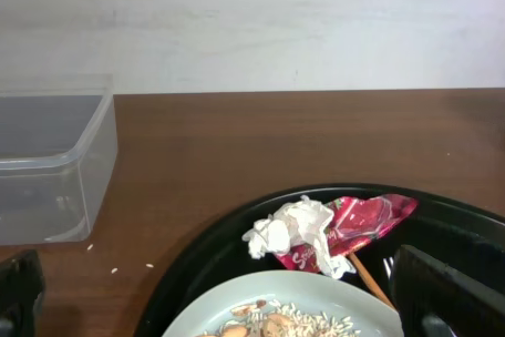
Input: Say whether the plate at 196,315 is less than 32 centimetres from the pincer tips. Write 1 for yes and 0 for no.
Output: 1
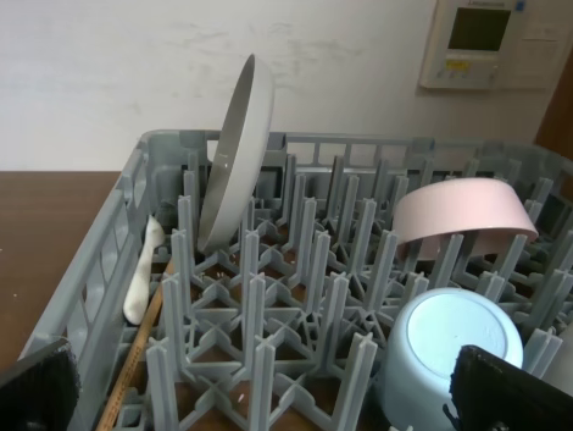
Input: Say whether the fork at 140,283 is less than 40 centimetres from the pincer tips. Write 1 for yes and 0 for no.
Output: 1
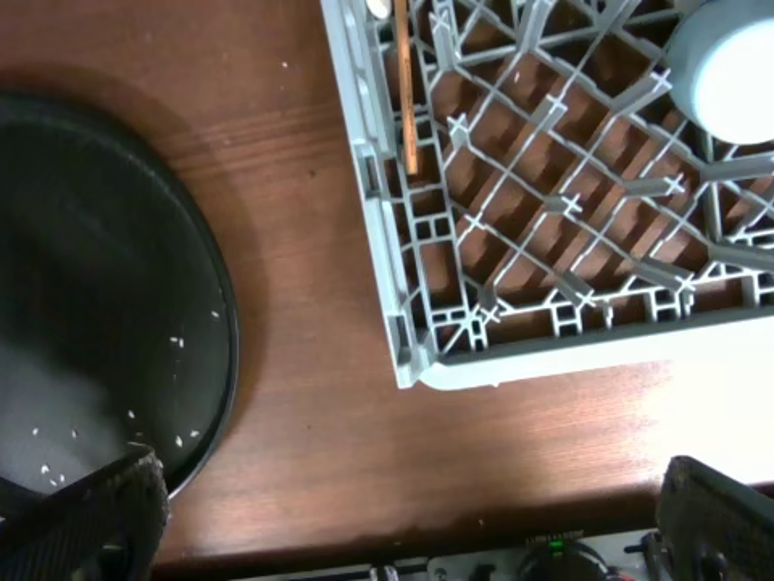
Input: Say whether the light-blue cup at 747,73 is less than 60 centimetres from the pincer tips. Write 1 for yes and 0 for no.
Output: 1
